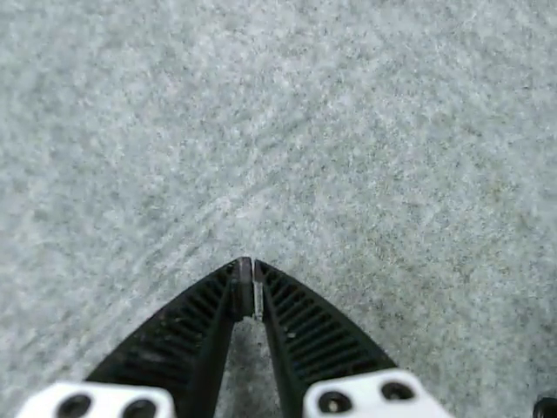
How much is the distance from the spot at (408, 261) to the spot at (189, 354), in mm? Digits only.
100
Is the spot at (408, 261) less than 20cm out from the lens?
yes
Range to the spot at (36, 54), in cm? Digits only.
13.7
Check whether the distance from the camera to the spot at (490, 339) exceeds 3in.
yes
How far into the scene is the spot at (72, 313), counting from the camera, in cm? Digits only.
12.8
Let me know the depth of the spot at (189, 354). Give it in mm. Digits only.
90
